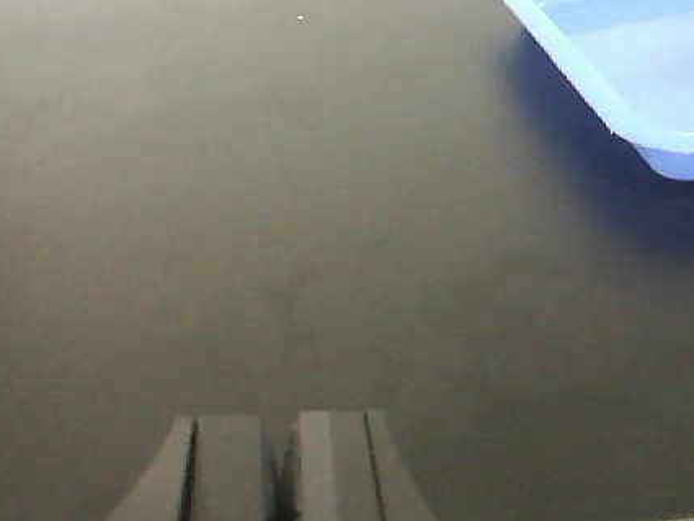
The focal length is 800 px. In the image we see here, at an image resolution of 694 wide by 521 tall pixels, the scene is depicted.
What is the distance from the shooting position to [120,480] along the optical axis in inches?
10.74

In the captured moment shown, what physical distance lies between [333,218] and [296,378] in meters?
0.10

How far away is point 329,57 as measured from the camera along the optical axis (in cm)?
51.7

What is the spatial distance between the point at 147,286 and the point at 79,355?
46 millimetres

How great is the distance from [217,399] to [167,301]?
0.221 feet

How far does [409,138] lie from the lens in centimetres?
42.5

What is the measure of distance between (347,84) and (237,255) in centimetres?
16.6

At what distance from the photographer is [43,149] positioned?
0.47m

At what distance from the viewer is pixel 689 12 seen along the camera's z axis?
0.49m

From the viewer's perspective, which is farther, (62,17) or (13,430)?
(62,17)

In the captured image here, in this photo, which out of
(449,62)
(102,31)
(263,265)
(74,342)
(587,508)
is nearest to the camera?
(587,508)

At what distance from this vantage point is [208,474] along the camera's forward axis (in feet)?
0.32

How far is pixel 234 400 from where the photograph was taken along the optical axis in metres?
0.29

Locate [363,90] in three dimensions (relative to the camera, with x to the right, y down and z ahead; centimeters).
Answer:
(1.0, -10.0, 47.5)

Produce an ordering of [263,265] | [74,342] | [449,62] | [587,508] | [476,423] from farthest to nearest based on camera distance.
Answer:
[449,62], [263,265], [74,342], [476,423], [587,508]

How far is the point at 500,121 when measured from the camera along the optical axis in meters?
0.42

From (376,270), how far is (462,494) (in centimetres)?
11.6

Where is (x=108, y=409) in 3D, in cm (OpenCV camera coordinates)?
(-9.1, 5.7, 30.0)

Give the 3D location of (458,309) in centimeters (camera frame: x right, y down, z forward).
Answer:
(4.3, 1.9, 31.8)

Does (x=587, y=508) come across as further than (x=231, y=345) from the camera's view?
No

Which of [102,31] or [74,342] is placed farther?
[102,31]

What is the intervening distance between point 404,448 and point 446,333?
0.06 meters

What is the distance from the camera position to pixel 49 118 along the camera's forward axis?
0.51 m
